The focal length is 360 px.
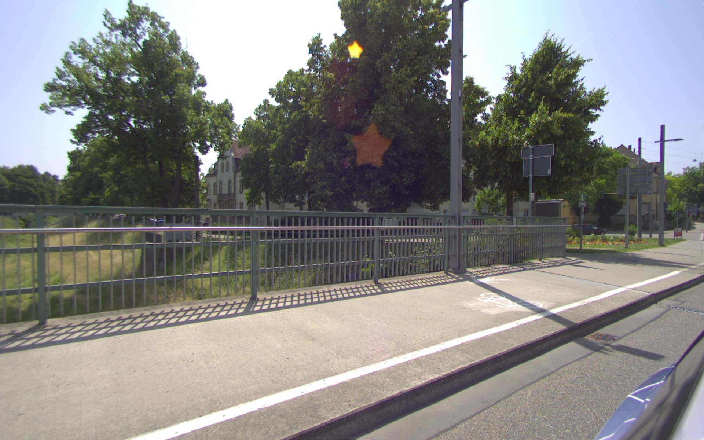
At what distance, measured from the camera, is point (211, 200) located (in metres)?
66.1

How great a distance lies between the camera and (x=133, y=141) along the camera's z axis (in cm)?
3092

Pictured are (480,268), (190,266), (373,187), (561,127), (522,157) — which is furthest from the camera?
(190,266)

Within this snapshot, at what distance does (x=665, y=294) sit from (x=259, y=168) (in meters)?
28.1

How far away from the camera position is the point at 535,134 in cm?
1493

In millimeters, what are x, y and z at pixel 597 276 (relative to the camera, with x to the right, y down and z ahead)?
(5692, 1319, 8269)

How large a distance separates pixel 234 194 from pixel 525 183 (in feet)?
159

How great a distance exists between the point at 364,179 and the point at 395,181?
1.59 m

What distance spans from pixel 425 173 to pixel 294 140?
1495cm

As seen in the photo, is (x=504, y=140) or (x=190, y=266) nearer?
(x=504, y=140)

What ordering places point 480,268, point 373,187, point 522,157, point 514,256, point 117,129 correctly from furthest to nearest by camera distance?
point 117,129, point 373,187, point 522,157, point 514,256, point 480,268

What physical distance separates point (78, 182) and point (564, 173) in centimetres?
9160

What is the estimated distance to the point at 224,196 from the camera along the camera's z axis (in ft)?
199

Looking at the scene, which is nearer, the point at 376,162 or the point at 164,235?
the point at 376,162

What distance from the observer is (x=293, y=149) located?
2746 cm

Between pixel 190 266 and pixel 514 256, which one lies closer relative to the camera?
pixel 514 256

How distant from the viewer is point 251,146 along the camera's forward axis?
3470 cm

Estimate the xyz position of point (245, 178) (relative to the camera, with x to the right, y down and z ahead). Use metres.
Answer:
(-8.31, -2.92, 29.83)

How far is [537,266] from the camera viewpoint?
9.50 metres

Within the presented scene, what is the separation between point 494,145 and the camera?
15.8 m

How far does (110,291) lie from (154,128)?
42.2 ft

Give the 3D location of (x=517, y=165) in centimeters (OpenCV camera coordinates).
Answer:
(743, -209, 1591)

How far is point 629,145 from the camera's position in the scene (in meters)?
70.5
